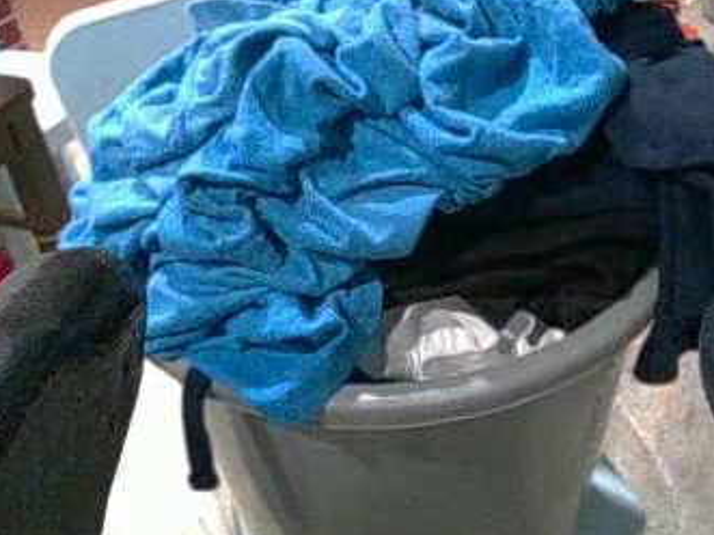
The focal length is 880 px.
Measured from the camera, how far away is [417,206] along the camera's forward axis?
1.216 feet

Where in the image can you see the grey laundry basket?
(428, 467)

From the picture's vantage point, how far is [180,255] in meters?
0.383

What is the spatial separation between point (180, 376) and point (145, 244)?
62mm

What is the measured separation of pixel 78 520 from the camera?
3.38 inches

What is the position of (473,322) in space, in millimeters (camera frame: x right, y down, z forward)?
(54, 26, 410)

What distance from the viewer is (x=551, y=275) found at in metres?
0.408

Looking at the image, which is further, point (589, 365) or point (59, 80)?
point (59, 80)

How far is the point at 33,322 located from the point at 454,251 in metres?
0.334

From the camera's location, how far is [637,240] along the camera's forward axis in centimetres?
40.3

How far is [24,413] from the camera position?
0.230 ft

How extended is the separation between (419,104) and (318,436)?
0.529 ft

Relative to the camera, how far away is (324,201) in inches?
14.66

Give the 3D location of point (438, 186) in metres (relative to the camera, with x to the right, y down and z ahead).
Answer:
(0.035, -0.035, 0.379)

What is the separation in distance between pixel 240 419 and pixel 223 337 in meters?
0.068

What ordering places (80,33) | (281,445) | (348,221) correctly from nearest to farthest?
(348,221)
(281,445)
(80,33)

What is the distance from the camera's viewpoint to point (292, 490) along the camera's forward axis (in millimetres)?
472
